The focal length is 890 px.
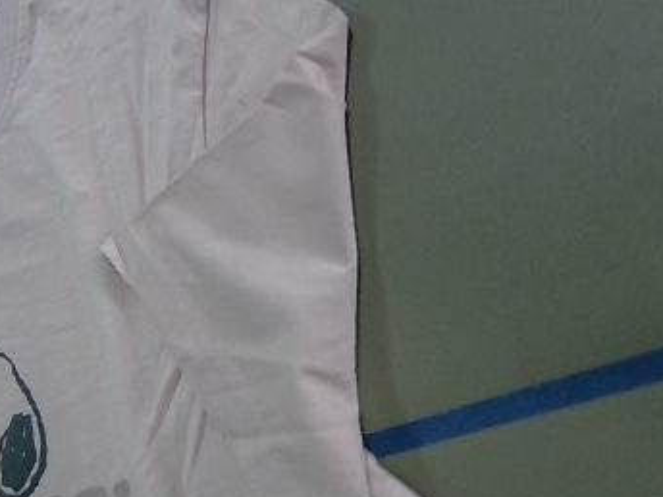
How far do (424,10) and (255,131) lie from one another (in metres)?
0.083

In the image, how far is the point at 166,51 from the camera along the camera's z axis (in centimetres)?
39.4

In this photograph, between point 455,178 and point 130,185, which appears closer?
point 455,178

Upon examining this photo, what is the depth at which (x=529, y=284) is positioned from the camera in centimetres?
31.0

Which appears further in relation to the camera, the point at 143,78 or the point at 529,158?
the point at 143,78

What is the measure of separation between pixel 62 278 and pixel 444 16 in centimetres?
20.8

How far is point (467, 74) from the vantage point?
329mm

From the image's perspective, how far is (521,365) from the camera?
308 millimetres

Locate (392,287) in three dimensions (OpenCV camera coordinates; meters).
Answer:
(0.022, 0.015, 0.334)

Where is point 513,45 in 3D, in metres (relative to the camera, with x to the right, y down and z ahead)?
(0.065, -0.073, 0.322)

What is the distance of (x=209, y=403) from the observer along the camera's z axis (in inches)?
14.20

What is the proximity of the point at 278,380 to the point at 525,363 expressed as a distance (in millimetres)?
93

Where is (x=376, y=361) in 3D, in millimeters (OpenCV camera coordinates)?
(17, 42, 334)

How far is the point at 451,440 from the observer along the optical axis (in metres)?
0.317

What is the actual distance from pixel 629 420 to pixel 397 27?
165mm

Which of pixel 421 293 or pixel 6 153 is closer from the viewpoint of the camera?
pixel 421 293

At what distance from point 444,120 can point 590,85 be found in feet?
0.173

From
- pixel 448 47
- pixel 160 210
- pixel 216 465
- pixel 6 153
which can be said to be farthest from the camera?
pixel 6 153

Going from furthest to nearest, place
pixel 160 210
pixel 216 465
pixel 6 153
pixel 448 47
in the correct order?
pixel 6 153 > pixel 160 210 > pixel 216 465 > pixel 448 47

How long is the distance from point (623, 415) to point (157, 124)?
0.742 feet

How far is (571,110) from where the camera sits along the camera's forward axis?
31.0 centimetres

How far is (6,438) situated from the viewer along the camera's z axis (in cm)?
41.5

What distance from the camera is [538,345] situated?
1.005 feet
